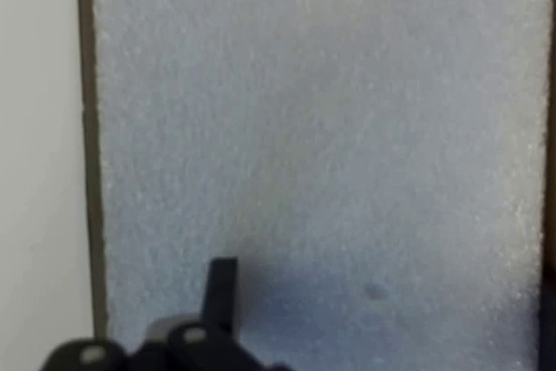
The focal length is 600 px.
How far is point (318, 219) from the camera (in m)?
0.160
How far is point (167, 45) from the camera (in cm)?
15.9
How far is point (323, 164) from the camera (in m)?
0.158
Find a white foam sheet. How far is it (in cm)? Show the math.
Pixel: (322, 48)
Edges: (102, 170), (542, 170)
Span in the image = 542 − 102 = 440 px
Physical span ≈ 11.5 cm
Depth = focal length × physical span / span in the image = 600 × 11.5 / 440 = 15.7 cm
